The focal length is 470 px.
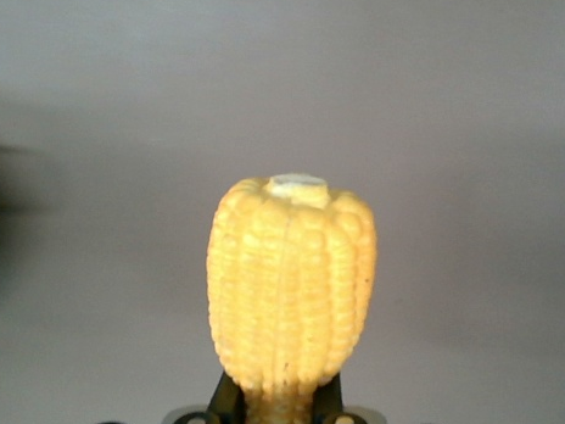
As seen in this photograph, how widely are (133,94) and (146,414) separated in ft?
1.21

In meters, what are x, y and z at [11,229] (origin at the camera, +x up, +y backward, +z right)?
(-0.019, -0.520, -0.288)

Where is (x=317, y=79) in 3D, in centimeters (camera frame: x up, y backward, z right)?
(11.3, -40.5, 3.0)

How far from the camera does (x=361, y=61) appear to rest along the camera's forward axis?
15.45 inches

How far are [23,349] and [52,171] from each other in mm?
229

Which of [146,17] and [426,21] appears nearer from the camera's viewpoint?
[426,21]

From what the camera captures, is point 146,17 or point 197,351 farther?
point 197,351

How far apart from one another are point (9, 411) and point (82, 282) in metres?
0.23

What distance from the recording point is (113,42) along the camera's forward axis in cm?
43.4

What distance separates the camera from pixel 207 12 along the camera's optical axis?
40.8 centimetres

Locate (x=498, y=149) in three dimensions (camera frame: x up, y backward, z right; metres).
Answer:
(0.053, -0.389, 0.184)

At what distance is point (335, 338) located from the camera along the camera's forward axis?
13.0cm

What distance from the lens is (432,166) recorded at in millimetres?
405

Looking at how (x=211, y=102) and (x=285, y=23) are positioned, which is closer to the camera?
(x=285, y=23)

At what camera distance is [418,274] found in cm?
43.8

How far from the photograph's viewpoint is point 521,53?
36.4 cm

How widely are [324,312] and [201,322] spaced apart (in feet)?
1.32

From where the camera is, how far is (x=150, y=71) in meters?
0.43

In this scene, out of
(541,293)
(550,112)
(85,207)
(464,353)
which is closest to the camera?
(550,112)

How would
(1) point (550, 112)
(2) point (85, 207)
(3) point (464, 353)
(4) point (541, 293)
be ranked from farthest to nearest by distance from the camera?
(2) point (85, 207)
(3) point (464, 353)
(4) point (541, 293)
(1) point (550, 112)

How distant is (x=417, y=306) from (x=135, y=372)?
12.81 inches

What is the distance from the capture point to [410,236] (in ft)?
1.40

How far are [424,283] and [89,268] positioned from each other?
0.35 m
